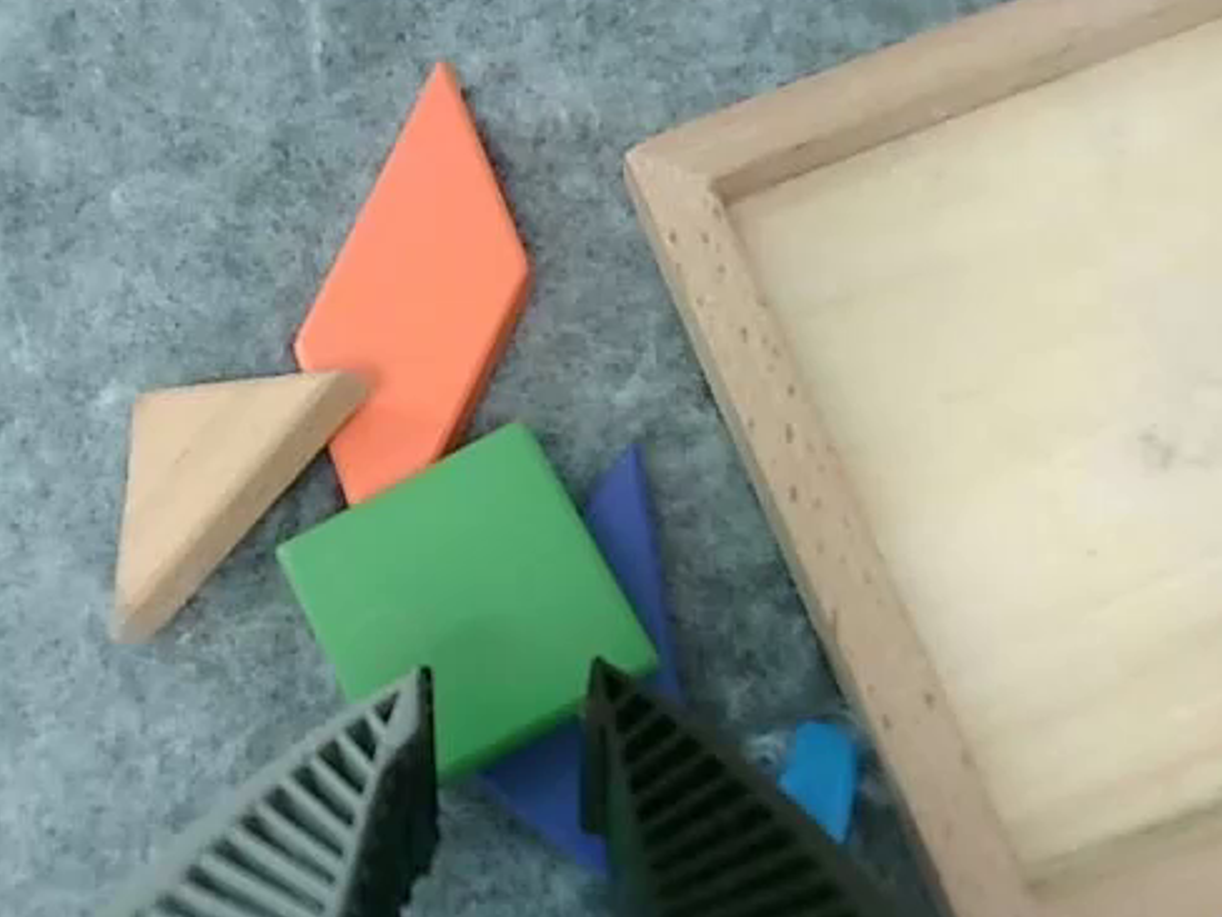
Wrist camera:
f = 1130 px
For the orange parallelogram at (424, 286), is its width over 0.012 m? yes
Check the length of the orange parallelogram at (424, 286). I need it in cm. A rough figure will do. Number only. 5
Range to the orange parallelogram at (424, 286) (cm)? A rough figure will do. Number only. 16
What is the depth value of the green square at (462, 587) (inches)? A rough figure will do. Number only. 5
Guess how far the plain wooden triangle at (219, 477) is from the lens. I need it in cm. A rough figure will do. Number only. 15
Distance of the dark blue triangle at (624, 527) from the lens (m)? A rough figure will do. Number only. 0.15
